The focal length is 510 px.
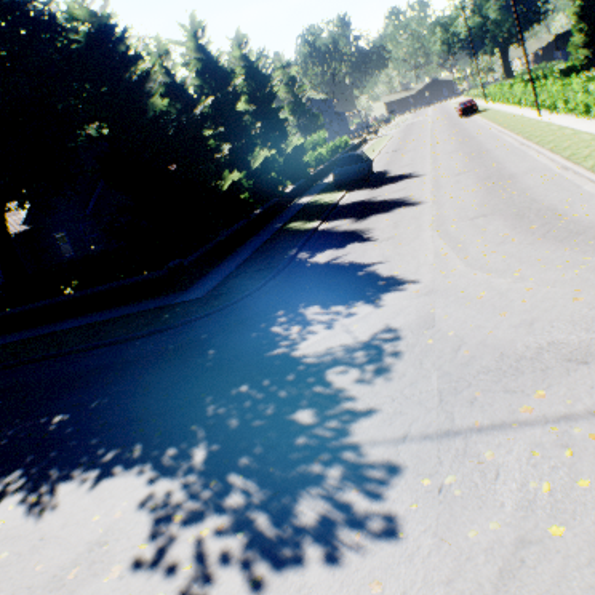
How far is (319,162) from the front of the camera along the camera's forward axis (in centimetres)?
3869

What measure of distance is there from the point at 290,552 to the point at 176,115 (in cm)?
1916

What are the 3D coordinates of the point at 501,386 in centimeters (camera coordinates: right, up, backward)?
(248, -102, -641)

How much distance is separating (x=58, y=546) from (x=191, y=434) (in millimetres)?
2035

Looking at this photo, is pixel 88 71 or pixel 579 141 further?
pixel 579 141

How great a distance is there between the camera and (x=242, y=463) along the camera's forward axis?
22.1 ft

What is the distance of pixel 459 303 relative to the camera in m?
8.97

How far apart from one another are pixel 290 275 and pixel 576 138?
1374cm

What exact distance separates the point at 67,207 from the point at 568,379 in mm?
27908

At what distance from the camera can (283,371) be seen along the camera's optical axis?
8.73 metres

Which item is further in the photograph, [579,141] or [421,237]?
[579,141]

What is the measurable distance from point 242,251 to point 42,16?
1192cm

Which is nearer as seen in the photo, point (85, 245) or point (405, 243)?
point (405, 243)

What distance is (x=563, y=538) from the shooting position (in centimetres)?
433

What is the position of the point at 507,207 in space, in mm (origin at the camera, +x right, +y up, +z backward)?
(5785, 2546, -13731)

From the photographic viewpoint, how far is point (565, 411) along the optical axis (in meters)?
5.63

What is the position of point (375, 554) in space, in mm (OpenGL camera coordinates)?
(677, -2157, -4823)

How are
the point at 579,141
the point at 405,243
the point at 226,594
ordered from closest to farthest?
the point at 226,594 < the point at 405,243 < the point at 579,141

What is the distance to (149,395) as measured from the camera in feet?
31.6

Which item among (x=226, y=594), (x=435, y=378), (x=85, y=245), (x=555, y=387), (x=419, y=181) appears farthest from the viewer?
(x=85, y=245)

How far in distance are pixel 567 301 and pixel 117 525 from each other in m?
6.78

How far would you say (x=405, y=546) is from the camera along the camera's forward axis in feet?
15.7

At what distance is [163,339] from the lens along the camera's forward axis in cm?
1244
